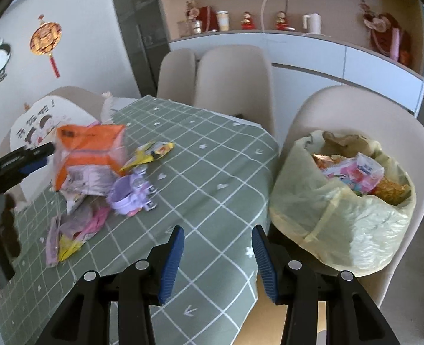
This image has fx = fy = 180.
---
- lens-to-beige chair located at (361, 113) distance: 9.9 inches
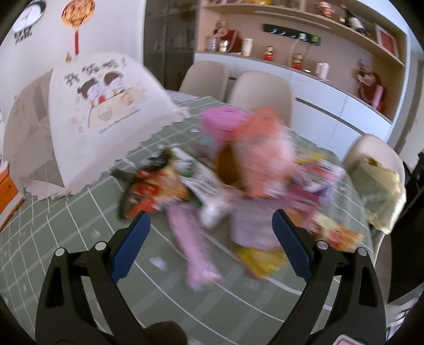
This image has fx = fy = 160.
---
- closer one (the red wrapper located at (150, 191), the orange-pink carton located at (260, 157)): the orange-pink carton
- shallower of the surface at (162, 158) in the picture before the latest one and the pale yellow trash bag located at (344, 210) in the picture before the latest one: the pale yellow trash bag located at (344, 210) in the picture before the latest one
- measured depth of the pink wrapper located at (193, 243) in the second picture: 6.7 inches
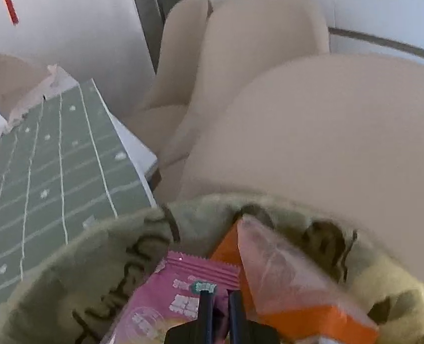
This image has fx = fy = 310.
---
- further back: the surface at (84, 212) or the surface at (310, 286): the surface at (84, 212)
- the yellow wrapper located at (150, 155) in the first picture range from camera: 10.5 inches
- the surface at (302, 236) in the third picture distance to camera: 7.1 inches
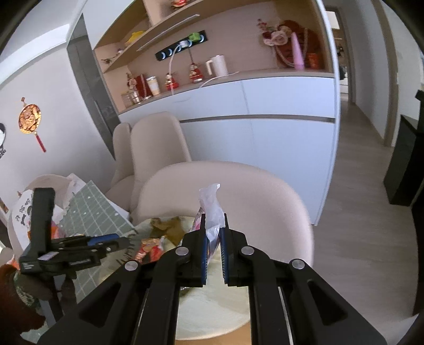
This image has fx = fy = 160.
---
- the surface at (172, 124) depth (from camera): 32.7 inches
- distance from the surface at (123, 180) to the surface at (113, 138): 15.5 inches
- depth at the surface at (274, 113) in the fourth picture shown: 26.3 inches
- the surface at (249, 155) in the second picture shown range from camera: 7.0 inches
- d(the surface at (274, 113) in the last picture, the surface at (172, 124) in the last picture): 20.5 inches
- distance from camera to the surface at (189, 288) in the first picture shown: 6.8 inches
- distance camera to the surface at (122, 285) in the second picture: 5.2 inches
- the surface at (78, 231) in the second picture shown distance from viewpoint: 6.5 inches
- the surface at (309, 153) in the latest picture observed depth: 27.6 inches
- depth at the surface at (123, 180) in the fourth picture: 52.5 inches
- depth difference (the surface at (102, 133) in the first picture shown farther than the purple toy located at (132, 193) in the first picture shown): 2.1 inches
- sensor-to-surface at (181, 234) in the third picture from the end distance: 7.0 inches
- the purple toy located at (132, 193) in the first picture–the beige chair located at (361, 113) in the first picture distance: 16.7 inches
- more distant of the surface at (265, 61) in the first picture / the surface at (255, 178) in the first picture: the surface at (265, 61) in the first picture
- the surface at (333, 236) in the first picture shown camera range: 6.9 inches
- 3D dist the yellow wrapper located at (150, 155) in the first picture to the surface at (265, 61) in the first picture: 30.0 inches
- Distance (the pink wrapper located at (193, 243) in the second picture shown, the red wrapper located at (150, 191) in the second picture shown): 3.5 inches
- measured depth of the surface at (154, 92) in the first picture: 70.7 inches
